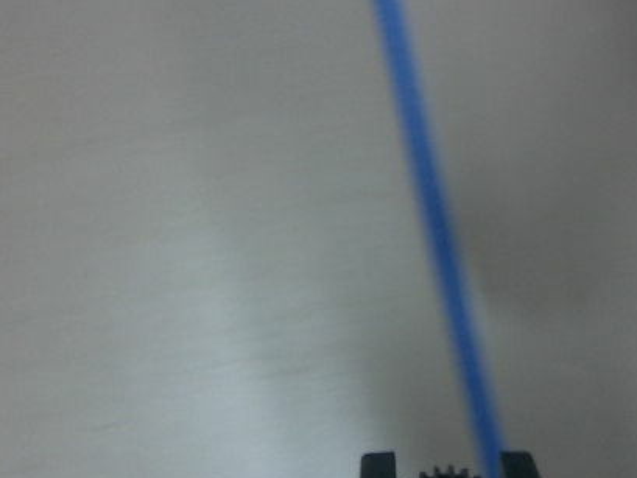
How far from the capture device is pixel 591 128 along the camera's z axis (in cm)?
24.8

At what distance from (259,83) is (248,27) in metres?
0.02

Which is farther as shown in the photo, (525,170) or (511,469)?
(525,170)

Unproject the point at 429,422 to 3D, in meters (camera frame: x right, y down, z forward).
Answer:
(0.042, 0.070, 0.271)

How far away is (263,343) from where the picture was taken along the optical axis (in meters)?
0.28

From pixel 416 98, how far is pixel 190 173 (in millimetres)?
89

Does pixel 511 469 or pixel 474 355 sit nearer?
pixel 511 469

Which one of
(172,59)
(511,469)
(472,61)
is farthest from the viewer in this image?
(172,59)

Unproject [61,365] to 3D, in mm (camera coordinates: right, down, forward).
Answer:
(-100, 50, 296)

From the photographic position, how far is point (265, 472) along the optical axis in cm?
28.6

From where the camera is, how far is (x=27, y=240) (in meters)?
0.29

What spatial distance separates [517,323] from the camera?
0.856ft

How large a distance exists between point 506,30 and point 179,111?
4.85 inches

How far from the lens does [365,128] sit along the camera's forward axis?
0.863 feet

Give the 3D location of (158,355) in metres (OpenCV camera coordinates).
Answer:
(-0.062, 0.045, 0.288)

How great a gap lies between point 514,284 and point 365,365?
0.06 m

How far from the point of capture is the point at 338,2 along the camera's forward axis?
0.26 metres

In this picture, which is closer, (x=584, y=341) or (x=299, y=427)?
(x=584, y=341)

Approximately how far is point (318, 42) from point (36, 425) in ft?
0.62

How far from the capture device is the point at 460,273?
0.862 ft

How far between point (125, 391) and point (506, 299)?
0.15 m

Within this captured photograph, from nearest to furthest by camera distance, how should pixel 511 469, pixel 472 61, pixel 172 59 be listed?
pixel 511 469, pixel 472 61, pixel 172 59

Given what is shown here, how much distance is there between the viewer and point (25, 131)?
287 millimetres
